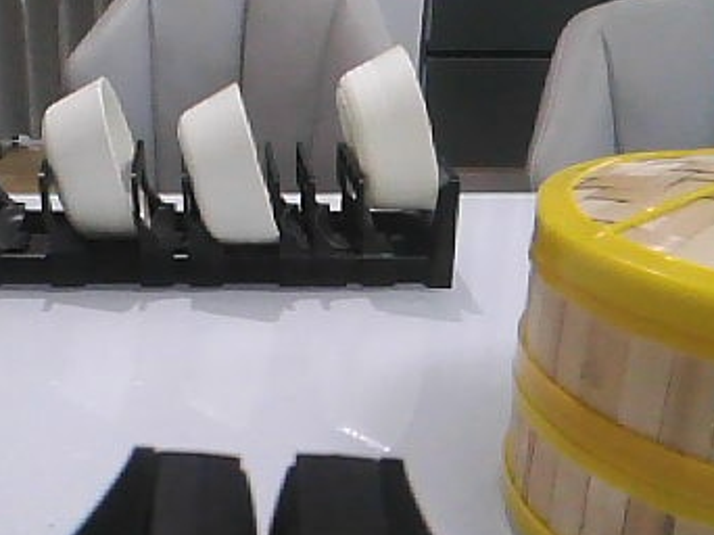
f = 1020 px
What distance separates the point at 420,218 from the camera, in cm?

72.4 centimeters

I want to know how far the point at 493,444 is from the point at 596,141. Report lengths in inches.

24.2 inches

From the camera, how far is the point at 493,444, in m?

0.524 meters

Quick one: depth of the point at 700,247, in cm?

37.4 centimeters

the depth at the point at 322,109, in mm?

1515 millimeters

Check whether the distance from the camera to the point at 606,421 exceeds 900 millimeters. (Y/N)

N

